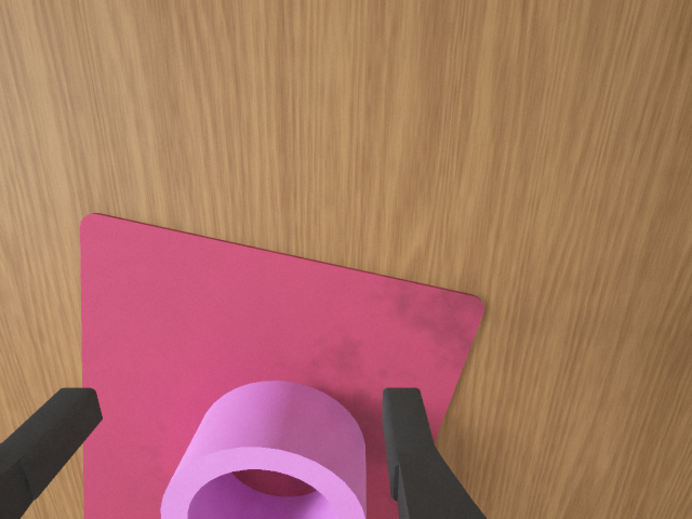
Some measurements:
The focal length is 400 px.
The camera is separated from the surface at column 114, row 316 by 21 cm.
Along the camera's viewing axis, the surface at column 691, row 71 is 17 cm out.
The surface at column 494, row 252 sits 20 cm from the camera.
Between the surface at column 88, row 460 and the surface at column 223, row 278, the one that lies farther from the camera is the surface at column 88, row 460.
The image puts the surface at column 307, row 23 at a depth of 17 cm.
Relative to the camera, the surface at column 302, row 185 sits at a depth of 19 cm.
